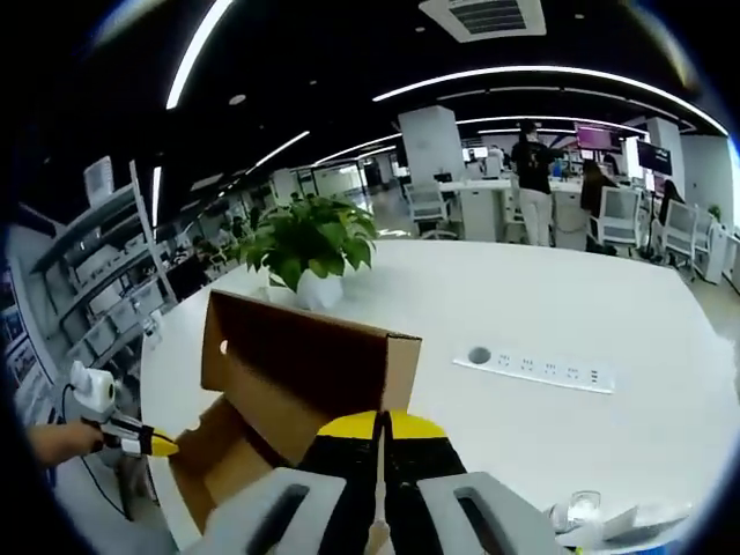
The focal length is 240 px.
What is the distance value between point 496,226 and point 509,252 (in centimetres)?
238.2

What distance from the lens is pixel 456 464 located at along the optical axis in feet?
0.203

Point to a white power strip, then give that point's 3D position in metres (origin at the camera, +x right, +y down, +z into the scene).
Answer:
(535, 368), at (0.253, 0.116, 0.331)

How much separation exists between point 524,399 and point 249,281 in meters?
1.212

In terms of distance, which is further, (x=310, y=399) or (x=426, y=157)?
(x=426, y=157)

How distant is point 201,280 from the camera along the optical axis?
2156 mm

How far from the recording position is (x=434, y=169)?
485.2 centimetres

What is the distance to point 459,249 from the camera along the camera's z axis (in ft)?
2.812

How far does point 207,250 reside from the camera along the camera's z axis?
4.368m

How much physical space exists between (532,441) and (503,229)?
3253mm

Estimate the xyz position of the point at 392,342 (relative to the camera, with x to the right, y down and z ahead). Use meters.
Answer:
(0.006, 0.022, 0.114)

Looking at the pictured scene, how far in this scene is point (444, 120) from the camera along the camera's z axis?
4.365 metres

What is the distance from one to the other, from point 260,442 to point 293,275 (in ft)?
1.123

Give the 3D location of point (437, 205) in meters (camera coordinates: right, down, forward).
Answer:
(0.737, -1.192, 2.962)

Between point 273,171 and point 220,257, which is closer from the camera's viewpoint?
point 220,257

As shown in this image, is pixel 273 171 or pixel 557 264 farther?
pixel 273 171

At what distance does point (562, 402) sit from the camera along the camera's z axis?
258mm

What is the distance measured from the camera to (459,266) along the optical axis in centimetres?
72.5
